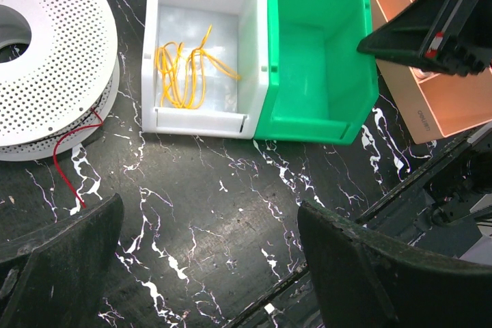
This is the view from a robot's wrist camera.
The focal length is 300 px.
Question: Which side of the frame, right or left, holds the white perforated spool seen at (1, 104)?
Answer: left

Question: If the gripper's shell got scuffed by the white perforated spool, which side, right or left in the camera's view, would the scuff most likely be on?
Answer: left

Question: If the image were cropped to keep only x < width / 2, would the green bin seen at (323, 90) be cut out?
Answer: yes

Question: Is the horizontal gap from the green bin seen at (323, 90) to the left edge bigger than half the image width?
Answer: yes

